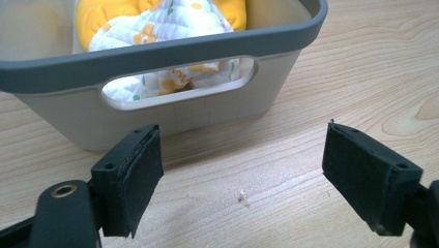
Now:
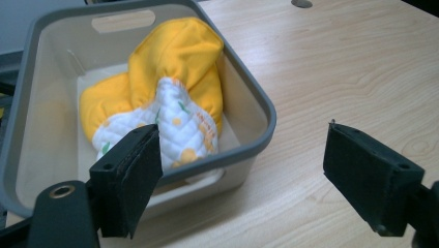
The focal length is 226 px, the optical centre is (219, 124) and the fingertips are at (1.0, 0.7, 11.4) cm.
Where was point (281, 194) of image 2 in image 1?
[312, 128]
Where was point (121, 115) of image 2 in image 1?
[125, 18]
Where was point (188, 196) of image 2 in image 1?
[203, 113]
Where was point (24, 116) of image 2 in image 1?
out of view
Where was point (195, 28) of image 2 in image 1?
out of view
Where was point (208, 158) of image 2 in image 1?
[235, 34]
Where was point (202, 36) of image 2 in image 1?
out of view
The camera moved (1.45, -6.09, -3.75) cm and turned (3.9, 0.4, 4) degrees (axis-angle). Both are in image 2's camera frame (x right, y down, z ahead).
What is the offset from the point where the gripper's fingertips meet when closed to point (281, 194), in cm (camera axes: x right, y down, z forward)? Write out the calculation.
In image 1: (312, 128)
Lens distortion: small
With the camera's turn undone = (312, 128) rotated by (-3.9, -0.4, -4) degrees = (311, 137)
Disparity in y = 137 - 194 = -57 px
Pixels from centre = 137 - 124 = 13 px
Depth = (focal length * move down - pixels from centre * move ahead) / disparity = (226 * (-6.09) - 13 * (-3.75)) / (-57) = (-1376.34 - (-48.75)) / (-57) = -1327.59 / (-57) = 23.3 cm
Right of the camera = (x - centre x) * depth / focal length = (281 - 219) * 23.3 / 226 = 6.4 cm
Down from the camera = (y - centre y) * depth / focal length = (194 - 124) * 23.3 / 226 = 7.2 cm
Offset = (right, down, depth) - fingertips = (6.4, 7.2, 23.3) - (1.0, 0.7, 11.4) = (5.4, 6.5, 11.9) cm
If I closed now, would that point be between the fingertips? no
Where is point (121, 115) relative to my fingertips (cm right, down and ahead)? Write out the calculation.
In image 1: (125, 18)
Lens distortion: small
With the camera's turn undone = (125, 18) rotated by (-3.9, -0.4, -4) degrees = (119, 43)
Disparity in y = 43 - 115 = -72 px
Pixels from centre = 43 - 124 = -81 px
Depth = (focal length * move down - pixels from centre * move ahead) / disparity = (226 * (-6.09) - (-81) * (-3.75)) / (-72) = (-1376.34 - 303.75) / (-72) = -1680.09 / (-72) = 23.3 cm
Right of the camera = (x - centre x) * depth / focal length = (121 - 219) * 23.3 / 226 = -10.1 cm
Down from the camera = (y - centre y) * depth / focal length = (115 - 124) * 23.3 / 226 = -0.9 cm
Offset = (right, down, depth) - fingertips = (-10.1, -0.9, 23.3) - (1.0, 0.7, 11.4) = (-11.1, -1.6, 11.9) cm
If I closed now, would that point be between the fingertips? no
